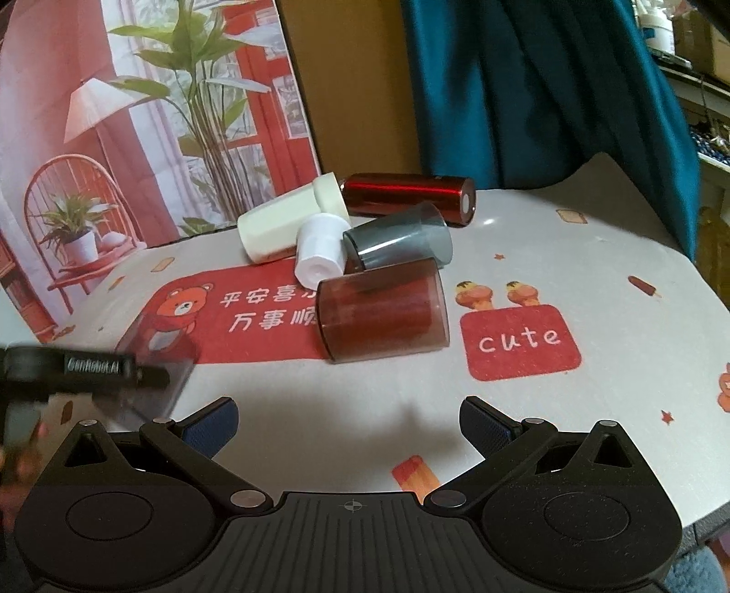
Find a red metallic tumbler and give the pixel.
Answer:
(406, 199)

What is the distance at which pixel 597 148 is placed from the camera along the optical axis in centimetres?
35.9

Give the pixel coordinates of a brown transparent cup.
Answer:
[383,315]

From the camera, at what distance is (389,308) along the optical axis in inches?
9.03

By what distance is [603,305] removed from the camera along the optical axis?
0.248 metres

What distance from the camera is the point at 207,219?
0.737m

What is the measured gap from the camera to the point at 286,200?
37.8cm

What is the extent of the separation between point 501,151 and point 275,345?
1.385 feet

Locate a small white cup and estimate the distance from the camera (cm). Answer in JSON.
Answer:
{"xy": [320, 251], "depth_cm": 32.1}

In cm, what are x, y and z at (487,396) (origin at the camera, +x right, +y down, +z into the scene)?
(9.2, 5.3, 21.5)

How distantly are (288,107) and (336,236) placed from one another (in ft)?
1.490

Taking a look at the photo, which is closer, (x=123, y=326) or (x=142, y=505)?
(x=142, y=505)

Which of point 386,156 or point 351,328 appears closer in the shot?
point 351,328

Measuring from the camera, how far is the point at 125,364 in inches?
5.94

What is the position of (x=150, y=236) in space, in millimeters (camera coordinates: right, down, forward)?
(-520, -210, 746)

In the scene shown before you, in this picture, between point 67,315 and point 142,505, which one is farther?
point 67,315

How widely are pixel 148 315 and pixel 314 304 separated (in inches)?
9.31

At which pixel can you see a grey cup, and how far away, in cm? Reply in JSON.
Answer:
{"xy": [397, 242], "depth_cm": 29.8}

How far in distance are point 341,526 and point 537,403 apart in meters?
0.197

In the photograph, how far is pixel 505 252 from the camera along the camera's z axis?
1.113 feet

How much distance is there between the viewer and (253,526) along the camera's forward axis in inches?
1.90

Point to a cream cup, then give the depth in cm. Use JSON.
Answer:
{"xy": [283, 228], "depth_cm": 37.9}
